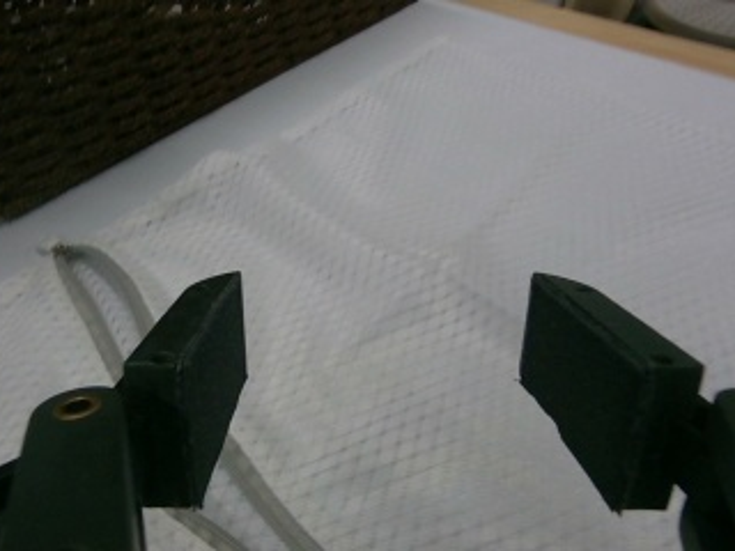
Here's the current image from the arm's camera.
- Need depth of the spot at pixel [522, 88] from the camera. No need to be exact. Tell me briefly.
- The camera is separated from the spot at pixel [522, 88] by 334 mm.
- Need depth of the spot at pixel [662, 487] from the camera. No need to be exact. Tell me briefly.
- The camera is separated from the spot at pixel [662, 487] by 73 mm.
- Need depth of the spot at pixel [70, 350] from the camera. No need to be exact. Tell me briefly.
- The camera is separated from the spot at pixel [70, 350] by 200 mm.
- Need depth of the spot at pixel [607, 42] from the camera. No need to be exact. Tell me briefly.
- The camera is separated from the spot at pixel [607, 42] by 394 mm.
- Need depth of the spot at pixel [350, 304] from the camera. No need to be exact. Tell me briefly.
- The camera is separated from the spot at pixel [350, 304] by 215 mm.
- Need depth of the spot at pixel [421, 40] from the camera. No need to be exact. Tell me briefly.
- The camera is separated from the spot at pixel [421, 40] by 383 mm.
